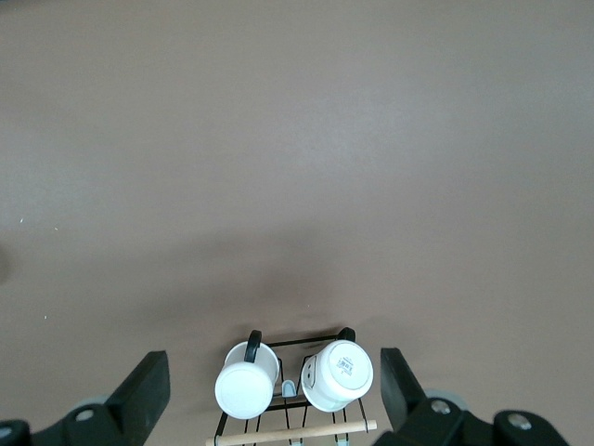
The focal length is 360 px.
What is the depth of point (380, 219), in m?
0.64
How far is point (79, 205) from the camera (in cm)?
64.2
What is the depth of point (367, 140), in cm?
62.2
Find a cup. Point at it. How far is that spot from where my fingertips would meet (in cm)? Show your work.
Where the fingertips would meet: at (275, 355), depth: about 16.4 cm
Cup: at (244, 387), depth: about 52.3 cm
Ahead = object depth - fingertip depth = 52.3 - 16.4 = 35.9 cm
Right of the fingertips: about -6.9 cm
Down from the fingertips: about 17.9 cm
Straight-line distance = sqrt(ahead^2 + right^2 + down^2) = sqrt(35.9^2 + (-6.9)^2 + 17.9^2) = 40.7 cm
